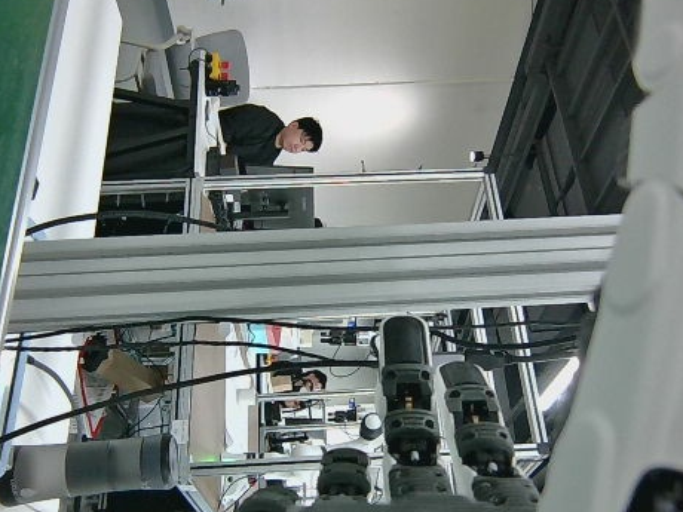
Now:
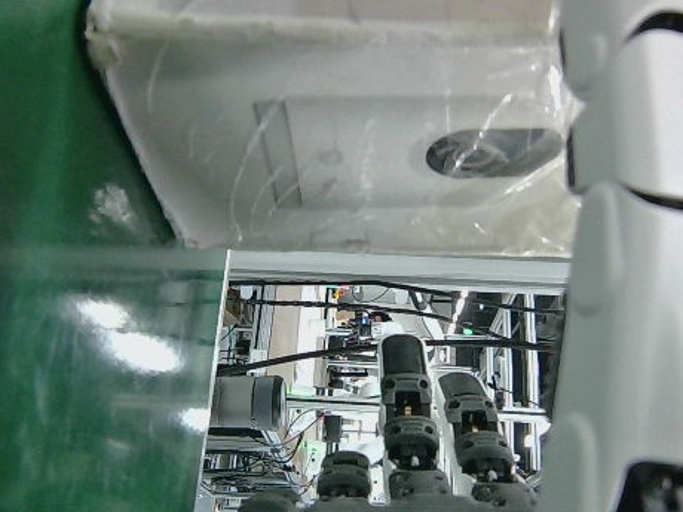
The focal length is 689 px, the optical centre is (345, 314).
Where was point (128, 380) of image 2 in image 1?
out of view
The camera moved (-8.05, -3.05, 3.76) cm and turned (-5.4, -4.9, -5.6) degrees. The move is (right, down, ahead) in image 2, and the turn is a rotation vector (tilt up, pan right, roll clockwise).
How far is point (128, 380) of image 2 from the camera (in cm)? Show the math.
Same point in image 1: out of view, so can't triangulate
Estimated depth ~ 17.7 cm
